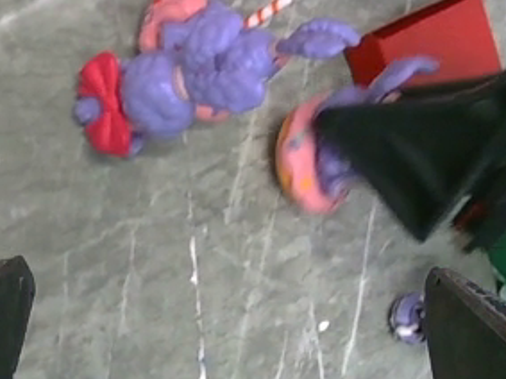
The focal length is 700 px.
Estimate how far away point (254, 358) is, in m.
0.359
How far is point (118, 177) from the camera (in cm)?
31.7
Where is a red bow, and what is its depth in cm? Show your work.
Location: (108, 134)
Opposite edges: (94, 58), (112, 154)
Apparent span = sqrt((112 - 94)**2 + (154 - 58)**2) = 98 px
True span ~ 4.1 cm
Distance from the camera = focal length * true span / apparent span = 700 * 4.1 / 98 = 29.3 cm
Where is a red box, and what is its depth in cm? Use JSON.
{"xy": [451, 29], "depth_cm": 45.3}
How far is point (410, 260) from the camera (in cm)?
44.8
